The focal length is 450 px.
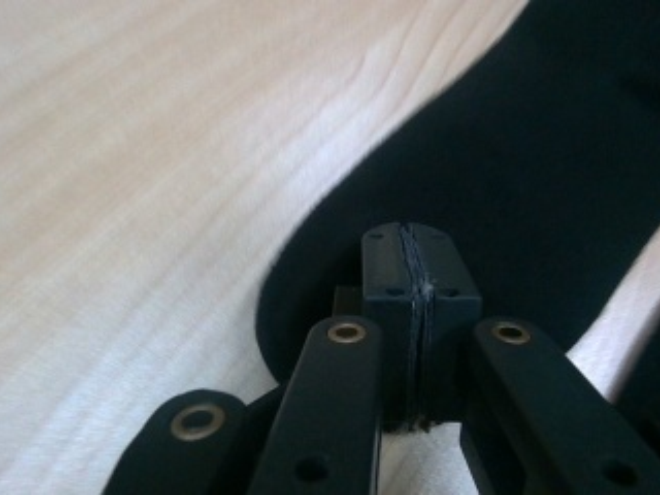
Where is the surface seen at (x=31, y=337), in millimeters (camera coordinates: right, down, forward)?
(-74, 23, 116)

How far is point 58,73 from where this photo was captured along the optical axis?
151 millimetres

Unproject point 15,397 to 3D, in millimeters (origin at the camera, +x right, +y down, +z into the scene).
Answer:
(-75, 36, 110)

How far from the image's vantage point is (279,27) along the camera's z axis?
0.159 meters

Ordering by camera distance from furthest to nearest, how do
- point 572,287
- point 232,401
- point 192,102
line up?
point 192,102, point 572,287, point 232,401

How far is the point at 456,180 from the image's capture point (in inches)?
4.93

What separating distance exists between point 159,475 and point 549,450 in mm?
44

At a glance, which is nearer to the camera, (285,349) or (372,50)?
(285,349)

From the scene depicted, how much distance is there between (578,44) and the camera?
0.507ft

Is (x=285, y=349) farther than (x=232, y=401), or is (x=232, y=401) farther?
(x=285, y=349)

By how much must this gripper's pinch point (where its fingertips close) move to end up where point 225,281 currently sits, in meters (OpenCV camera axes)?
(-0.046, 0.003, 0.010)

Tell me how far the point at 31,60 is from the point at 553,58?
0.583ft

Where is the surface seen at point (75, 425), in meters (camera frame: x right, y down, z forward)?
(-0.059, 0.042, 0.108)

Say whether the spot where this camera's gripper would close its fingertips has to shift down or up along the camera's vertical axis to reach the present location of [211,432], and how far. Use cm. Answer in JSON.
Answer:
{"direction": "down", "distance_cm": 1.7}

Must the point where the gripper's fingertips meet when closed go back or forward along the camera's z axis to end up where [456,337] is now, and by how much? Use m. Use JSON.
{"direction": "back", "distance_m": 0.033}

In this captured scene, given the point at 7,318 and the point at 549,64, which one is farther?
the point at 549,64

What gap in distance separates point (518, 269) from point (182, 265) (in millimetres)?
88

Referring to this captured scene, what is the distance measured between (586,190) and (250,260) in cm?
10.3

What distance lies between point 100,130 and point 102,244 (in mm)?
39

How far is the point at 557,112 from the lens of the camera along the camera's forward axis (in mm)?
144

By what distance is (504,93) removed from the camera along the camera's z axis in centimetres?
14.7

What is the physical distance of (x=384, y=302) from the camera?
7.9 cm

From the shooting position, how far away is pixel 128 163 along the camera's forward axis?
13.7 centimetres

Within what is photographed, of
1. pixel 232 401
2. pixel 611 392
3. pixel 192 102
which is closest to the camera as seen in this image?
pixel 232 401

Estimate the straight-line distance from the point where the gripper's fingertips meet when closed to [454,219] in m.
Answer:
0.021

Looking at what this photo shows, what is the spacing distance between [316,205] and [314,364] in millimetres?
71

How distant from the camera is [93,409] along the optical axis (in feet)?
0.358
